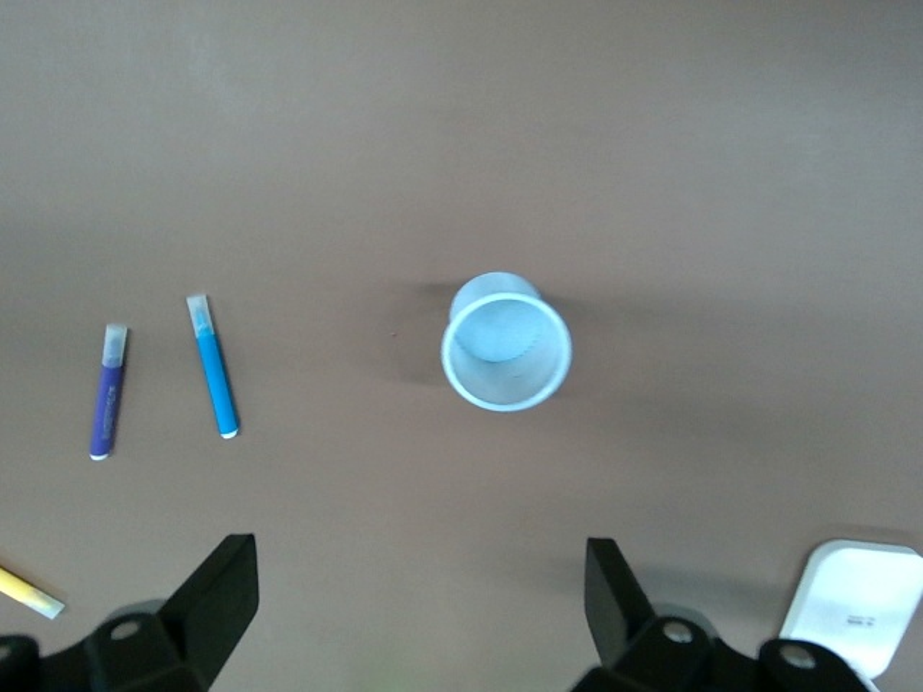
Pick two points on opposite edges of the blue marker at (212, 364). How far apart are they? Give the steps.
True size ≈ 13.1 cm
Edge pixels: (196, 296), (230, 437)
Size in pixels = √((230 - 196)² + (437 - 296)²) = 145 px
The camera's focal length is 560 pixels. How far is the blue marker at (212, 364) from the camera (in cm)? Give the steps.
Distance = focal length × true size / size in pixels = 560 × 13.1 / 145 = 50.6 cm
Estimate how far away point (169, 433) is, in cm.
51.6
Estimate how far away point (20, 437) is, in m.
0.514
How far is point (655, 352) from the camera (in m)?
0.502
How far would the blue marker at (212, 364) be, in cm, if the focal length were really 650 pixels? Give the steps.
Distance = focal length × true size / size in pixels = 650 × 13.1 / 145 = 58.7 cm
